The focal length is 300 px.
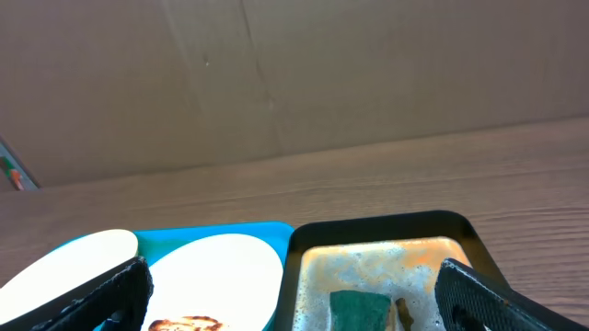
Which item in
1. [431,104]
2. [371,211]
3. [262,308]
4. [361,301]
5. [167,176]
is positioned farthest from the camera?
[167,176]

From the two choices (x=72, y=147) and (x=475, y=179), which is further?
(x=72, y=147)

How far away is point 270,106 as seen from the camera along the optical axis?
1.999 feet

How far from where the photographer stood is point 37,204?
28.71 inches

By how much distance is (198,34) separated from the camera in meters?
0.568

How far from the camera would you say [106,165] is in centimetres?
77.1

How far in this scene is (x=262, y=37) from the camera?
54.9 centimetres

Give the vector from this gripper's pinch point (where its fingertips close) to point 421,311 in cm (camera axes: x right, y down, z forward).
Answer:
(11.4, 9.4, 16.5)

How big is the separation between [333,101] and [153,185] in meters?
0.443

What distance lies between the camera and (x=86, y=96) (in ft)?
2.232

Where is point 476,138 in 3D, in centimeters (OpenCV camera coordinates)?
(33.4, -4.7, 53.7)

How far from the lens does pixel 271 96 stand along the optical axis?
599 mm

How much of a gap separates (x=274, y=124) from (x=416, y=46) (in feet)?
0.985

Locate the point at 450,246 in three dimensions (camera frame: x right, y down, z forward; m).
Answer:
(0.169, 0.088, 0.316)

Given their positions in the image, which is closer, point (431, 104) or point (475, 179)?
point (475, 179)

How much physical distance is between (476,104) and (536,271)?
0.349m

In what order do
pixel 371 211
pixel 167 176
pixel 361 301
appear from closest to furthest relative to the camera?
pixel 361 301, pixel 371 211, pixel 167 176

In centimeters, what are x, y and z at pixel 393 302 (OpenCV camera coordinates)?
(8.8, 12.0, 25.7)

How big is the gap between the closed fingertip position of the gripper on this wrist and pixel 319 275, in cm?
24.4

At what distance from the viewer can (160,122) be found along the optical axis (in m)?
0.676

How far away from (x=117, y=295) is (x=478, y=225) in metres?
0.376

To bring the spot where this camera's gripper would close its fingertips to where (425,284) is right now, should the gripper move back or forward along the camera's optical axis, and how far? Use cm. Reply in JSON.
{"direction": "forward", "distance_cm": 18.8}

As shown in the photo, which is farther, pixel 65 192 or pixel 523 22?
pixel 65 192

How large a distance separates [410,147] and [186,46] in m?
0.475

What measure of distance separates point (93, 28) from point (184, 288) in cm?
56.2

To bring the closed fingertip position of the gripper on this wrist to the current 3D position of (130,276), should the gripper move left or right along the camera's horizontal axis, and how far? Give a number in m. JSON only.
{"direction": "left", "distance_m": 0.046}

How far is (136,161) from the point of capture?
2.440ft
